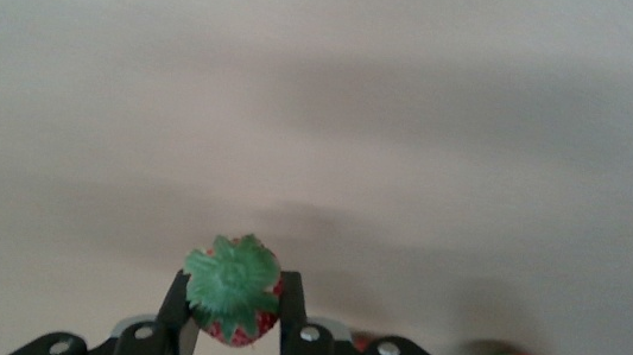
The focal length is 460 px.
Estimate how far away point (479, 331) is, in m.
0.206
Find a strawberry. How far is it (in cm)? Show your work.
Pixel: (235, 277)
Edge pixels: (230, 240), (239, 346)
Apparent span = √((239 − 230)² + (346 − 240)²) = 106 px
Actual span ≈ 3.2 cm
Depth = focal length × actual span ÷ apparent span = 460 × 3.2 ÷ 106 = 13.9 cm
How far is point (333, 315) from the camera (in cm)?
21.3
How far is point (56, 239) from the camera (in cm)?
22.1
